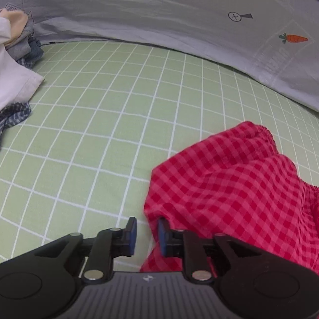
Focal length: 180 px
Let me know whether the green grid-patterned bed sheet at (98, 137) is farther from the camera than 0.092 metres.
yep

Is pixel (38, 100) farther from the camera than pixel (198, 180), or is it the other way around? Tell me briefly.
Pixel (38, 100).

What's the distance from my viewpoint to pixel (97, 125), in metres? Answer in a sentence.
Its depth is about 0.240 metres.

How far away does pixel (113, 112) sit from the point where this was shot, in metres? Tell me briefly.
0.254 metres or so.

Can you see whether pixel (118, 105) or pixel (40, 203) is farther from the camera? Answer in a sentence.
Pixel (118, 105) is the farther one.

